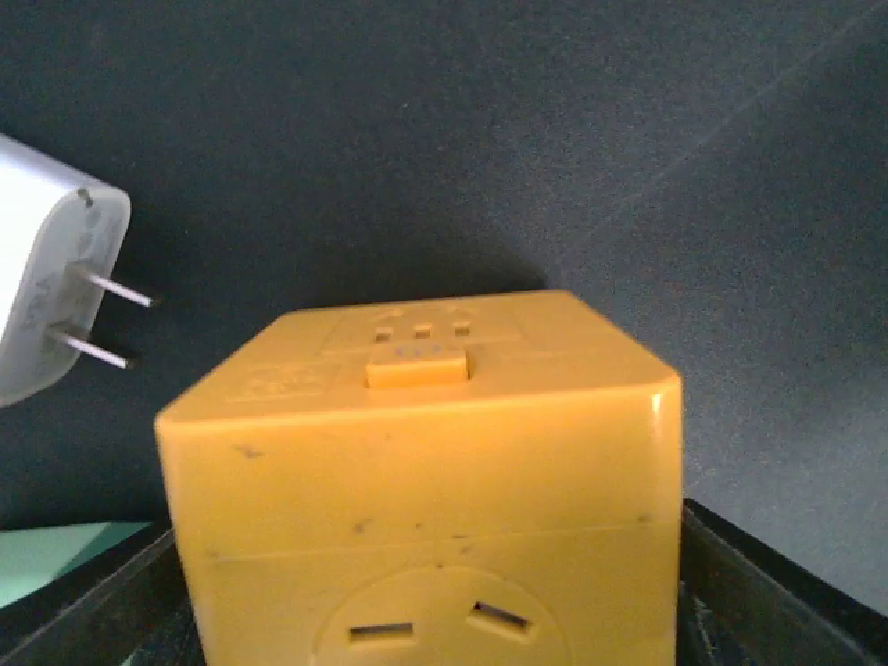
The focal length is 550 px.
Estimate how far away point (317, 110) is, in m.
0.104
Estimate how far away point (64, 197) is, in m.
0.085
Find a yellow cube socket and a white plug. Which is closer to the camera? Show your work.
Yellow cube socket: pixel (416, 458), depth ≈ 5.9 cm
White plug: pixel (49, 299), depth ≈ 9.2 cm
Depths: 5.9 < 9.2
Closer to the camera: yellow cube socket
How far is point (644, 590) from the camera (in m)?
0.063
